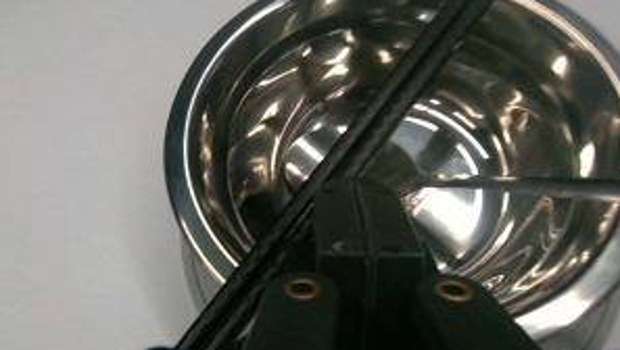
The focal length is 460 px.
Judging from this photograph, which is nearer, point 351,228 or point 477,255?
point 351,228

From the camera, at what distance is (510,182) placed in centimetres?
13.7

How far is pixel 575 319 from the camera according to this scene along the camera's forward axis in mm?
101

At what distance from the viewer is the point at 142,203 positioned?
183mm

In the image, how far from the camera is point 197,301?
0.159 m

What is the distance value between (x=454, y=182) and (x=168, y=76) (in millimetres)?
141

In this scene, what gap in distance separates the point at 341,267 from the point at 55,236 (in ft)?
0.488

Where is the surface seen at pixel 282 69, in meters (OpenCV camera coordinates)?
(-0.010, -0.039, 0.168)

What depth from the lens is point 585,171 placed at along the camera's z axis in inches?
5.33

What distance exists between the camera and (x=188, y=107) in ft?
0.461

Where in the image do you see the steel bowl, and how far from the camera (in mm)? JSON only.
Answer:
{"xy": [209, 109], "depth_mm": 146}

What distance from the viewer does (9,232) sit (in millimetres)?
182

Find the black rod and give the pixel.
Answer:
[408,78]

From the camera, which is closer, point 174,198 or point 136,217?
point 174,198

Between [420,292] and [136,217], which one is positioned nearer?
[420,292]

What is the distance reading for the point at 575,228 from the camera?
4.78 inches

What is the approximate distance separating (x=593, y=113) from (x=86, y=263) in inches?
7.18

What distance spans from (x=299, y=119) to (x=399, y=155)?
40 millimetres

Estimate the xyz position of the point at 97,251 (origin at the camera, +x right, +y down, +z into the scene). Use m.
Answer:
(-0.083, 0.030, 0.175)
